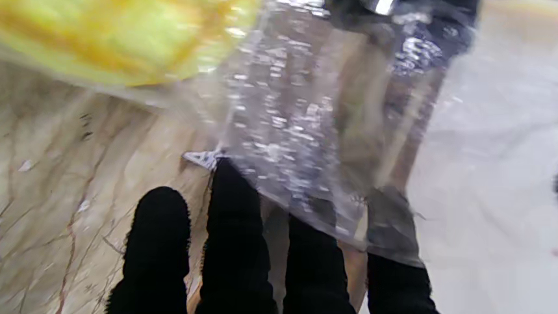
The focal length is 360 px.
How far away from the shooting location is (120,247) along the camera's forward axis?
1.070 ft

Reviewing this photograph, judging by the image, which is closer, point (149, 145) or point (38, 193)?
point (38, 193)

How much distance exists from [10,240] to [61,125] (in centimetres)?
7.5

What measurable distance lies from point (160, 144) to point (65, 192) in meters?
0.093

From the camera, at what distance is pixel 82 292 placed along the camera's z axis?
30.0 cm

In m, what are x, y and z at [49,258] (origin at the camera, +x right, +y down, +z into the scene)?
(-0.159, 0.071, 0.252)

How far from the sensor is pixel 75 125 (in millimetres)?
230

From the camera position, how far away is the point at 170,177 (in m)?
0.358

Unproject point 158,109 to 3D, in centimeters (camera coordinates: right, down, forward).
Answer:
(-9.8, -3.9, 30.1)

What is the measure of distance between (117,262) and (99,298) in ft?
0.111

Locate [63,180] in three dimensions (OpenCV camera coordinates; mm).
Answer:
(-140, 16, 239)

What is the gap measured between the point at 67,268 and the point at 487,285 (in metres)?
0.537

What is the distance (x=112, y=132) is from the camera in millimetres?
262

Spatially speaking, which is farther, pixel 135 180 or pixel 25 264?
pixel 135 180

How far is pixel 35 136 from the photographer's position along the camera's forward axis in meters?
0.208

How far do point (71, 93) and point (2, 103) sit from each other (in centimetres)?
3.8

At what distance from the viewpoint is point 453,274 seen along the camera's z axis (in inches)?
20.36

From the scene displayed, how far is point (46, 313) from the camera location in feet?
0.885

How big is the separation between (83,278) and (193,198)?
14.8 cm

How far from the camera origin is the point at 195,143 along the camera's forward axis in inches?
14.80
